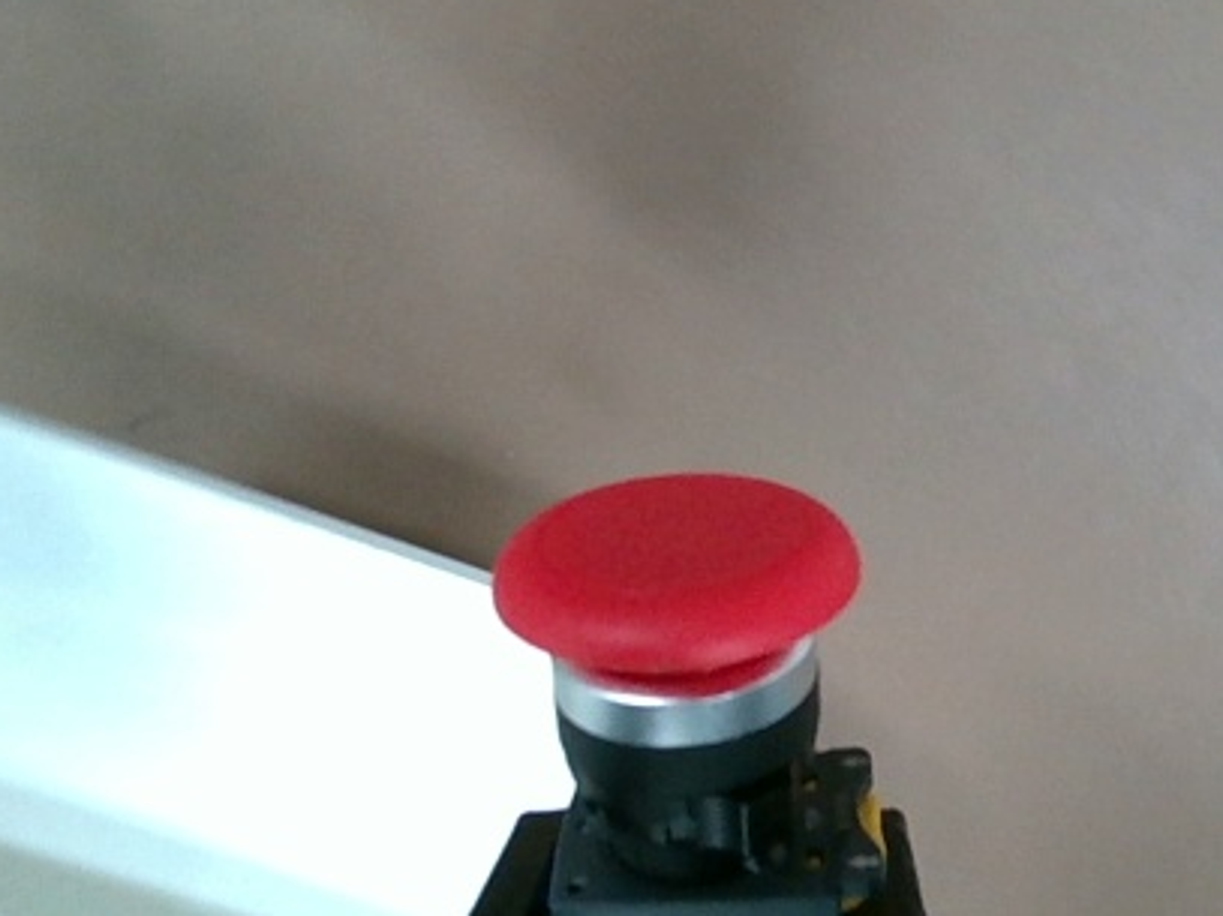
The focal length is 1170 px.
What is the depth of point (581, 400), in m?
0.494
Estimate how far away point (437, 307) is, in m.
0.487
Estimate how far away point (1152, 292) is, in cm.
48.0
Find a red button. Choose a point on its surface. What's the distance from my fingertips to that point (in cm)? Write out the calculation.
Where the fingertips would meet: pixel (708, 869), depth ≈ 16.4 cm
Red button: pixel (668, 584), depth ≈ 12.1 cm
Ahead = object depth - fingertip depth = 12.1 - 16.4 = -4.3 cm
Right of the fingertips ≈ -0.1 cm
Down from the fingertips ≈ -4.5 cm
Distance = sqrt(ahead^2 + right^2 + down^2) = sqrt((-4.3)^2 + (-0.1)^2 + (-4.5)^2) = 6.2 cm
